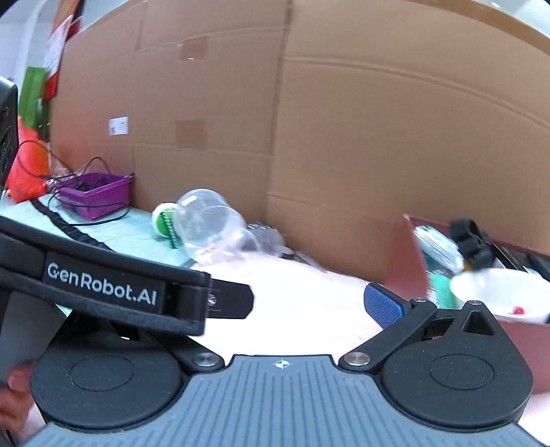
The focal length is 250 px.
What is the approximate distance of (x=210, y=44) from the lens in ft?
1.217

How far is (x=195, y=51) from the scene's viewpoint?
1.259 feet

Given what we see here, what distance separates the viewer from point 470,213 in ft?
1.028

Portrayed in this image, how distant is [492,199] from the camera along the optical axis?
29.1cm

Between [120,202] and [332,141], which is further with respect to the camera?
[120,202]

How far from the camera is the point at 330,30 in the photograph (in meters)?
0.302

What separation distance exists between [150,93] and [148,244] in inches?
12.31

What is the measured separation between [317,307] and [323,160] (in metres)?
0.212

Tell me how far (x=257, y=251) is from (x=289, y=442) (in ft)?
1.235

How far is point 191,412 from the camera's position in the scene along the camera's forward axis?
0.127 feet

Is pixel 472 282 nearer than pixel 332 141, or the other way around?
pixel 472 282

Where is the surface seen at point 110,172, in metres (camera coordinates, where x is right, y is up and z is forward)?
(-0.432, 0.129, 0.543)

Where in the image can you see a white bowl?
[498,289]

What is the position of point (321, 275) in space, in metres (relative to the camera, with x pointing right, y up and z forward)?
(0.057, -0.074, 0.360)

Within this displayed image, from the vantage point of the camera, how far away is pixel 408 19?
0.253m

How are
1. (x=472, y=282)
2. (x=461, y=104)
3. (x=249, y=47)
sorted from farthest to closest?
(x=249, y=47), (x=461, y=104), (x=472, y=282)

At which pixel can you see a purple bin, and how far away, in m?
(96,193), 0.434 m

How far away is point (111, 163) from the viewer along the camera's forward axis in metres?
0.534

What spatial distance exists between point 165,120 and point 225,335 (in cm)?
41.7
